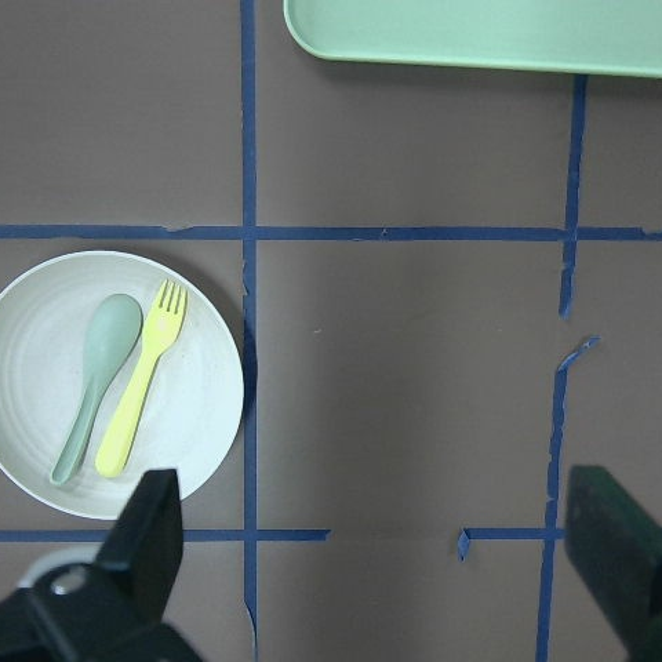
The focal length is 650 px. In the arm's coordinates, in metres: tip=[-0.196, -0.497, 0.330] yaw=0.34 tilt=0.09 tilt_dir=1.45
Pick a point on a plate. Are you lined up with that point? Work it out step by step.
Plate: pixel (18, 413)
Going straight down, the gripper lands at: (333, 327)
Gap right in the image ~ -0.241 m
Gap up in the image ~ -0.062 m
Image right, in the arm's axes = (cos(yaw), sin(yaw)) = (cos(0.34), sin(0.34)) = (0.943, 0.333)
Image up, in the arm's axes = (-sin(yaw), cos(yaw)) = (-0.333, 0.943)
Move = gap right * image right + gap up * image up = -0.241 * (0.943, 0.333) + (-0.062) * (-0.333, 0.943) = (-0.207, -0.139) m
Target = tip + move = (-0.196, -0.497) + (-0.207, -0.139) = (-0.403, -0.636) m
Length of the move = sqrt((-0.207)**2 + (-0.139)**2) = 0.249 m
Lined up (within 0.02 m)? 0.249 >= 0.02, so no
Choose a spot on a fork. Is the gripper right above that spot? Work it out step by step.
Fork: pixel (141, 402)
Going straight down, the gripper lands at: (333, 327)
Gap right in the image ~ -0.144 m
Gap up in the image ~ -0.053 m
Image right, in the arm's axes = (cos(yaw), sin(yaw)) = (cos(0.34), sin(0.34)) = (0.943, 0.333)
Image up, in the arm's axes = (-sin(yaw), cos(yaw)) = (-0.333, 0.943)
Move = gap right * image right + gap up * image up = -0.144 * (0.943, 0.333) + (-0.053) * (-0.333, 0.943) = (-0.118, -0.098) m
Target = tip + move = (-0.196, -0.497) + (-0.118, -0.098) = (-0.314, -0.595) m
Length of the move = sqrt((-0.118)**2 + (-0.098)**2) = 0.153 m
Lined up (within 0.02 m)? 0.153 >= 0.02, so no
